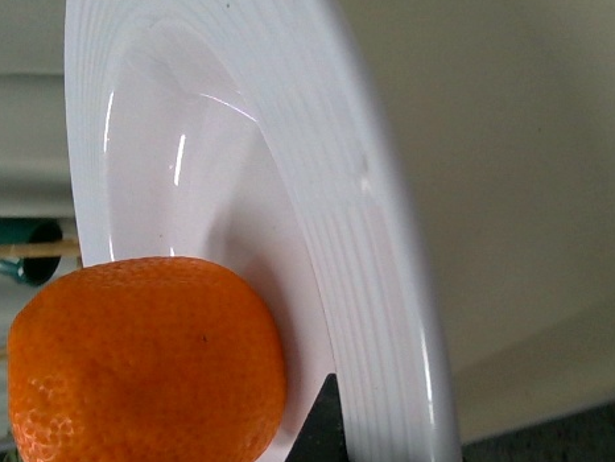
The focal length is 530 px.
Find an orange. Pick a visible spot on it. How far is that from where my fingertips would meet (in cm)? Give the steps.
Where the fingertips would meet: pixel (345, 390), depth ~ 10.0 cm
Orange: pixel (147, 376), depth ~ 12.0 cm
Forward = object depth - fingertip depth = 12.0 - 10.0 = 2.0 cm
Right of the fingertips ~ -4.4 cm
Down from the fingertips ~ 0.1 cm
Total distance = sqrt(forward**2 + right**2 + down**2) = sqrt(2.0**2 + (-4.4)**2 + 0.1**2) = 4.8 cm
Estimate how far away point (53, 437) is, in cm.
11.4
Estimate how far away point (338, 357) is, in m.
0.07
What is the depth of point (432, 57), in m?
0.14
